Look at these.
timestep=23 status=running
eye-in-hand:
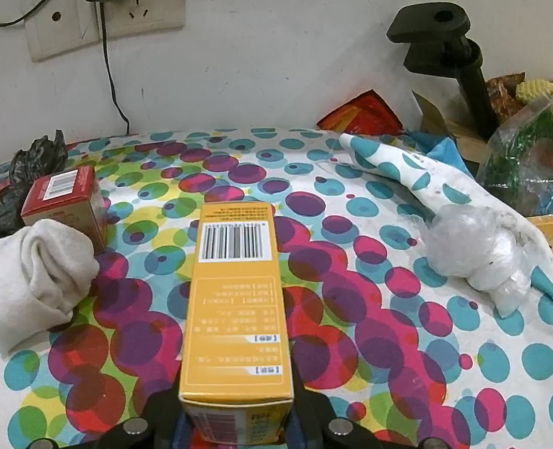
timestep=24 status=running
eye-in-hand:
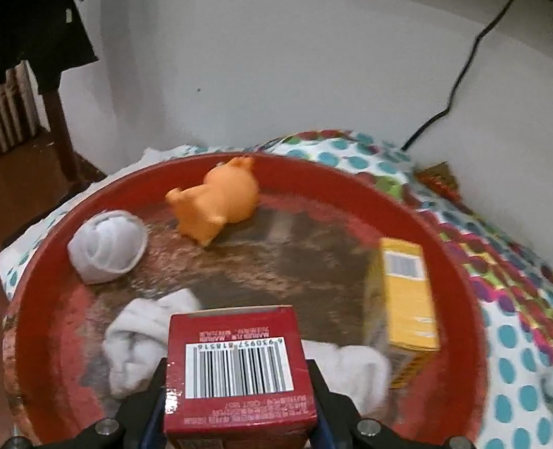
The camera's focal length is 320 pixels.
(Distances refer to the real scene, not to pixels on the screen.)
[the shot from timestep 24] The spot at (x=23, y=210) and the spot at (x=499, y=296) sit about 172.1 cm from each other.
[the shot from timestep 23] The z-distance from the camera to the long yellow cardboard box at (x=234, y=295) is 9.4 cm.
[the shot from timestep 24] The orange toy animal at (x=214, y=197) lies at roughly 27.4 cm from the camera.
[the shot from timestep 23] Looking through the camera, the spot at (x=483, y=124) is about 29.1 cm away.
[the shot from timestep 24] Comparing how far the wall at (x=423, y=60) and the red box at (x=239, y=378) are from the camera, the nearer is the red box.
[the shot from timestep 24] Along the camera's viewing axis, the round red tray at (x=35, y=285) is 17.9 cm out.
